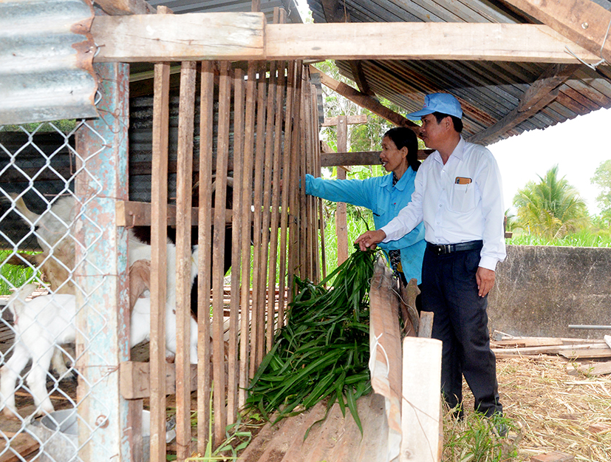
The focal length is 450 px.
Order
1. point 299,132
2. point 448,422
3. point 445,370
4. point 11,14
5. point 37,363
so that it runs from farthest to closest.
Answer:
1. point 299,132
2. point 445,370
3. point 448,422
4. point 37,363
5. point 11,14

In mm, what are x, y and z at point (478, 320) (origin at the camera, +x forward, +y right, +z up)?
(2996, 1150, -594)

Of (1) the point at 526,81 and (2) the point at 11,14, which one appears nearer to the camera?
(2) the point at 11,14

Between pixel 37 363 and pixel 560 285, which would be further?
pixel 560 285

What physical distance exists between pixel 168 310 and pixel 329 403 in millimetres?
1166

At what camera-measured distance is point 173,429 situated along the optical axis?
2.34m

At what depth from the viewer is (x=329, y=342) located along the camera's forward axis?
3.11m

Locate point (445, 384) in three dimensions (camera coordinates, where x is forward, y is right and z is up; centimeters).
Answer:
(329, 102, -112)

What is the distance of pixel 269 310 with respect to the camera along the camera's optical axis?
3133mm

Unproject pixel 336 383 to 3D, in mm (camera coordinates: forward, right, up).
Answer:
(2670, 184, -902)

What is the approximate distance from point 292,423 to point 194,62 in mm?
1928

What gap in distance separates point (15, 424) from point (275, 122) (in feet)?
7.81

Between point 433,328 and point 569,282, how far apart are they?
3.91m

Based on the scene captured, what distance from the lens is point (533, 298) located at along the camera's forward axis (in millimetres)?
6254

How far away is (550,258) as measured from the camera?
626cm

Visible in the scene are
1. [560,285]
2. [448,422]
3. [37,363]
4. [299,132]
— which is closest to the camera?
[37,363]

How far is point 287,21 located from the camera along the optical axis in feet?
12.4

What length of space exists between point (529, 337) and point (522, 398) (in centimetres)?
219

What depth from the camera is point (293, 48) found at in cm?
164

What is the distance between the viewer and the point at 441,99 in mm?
3189

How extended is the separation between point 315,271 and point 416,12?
2.63m

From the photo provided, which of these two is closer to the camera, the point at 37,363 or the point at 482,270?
the point at 37,363

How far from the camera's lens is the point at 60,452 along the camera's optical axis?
1995mm
